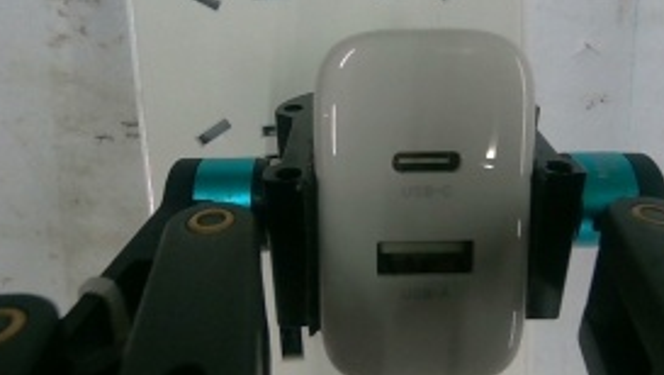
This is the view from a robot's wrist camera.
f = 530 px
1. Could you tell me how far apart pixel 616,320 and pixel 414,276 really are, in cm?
2.4 centimeters
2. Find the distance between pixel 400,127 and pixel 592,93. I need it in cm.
10.8 centimeters
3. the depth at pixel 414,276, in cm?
6.4 centimeters
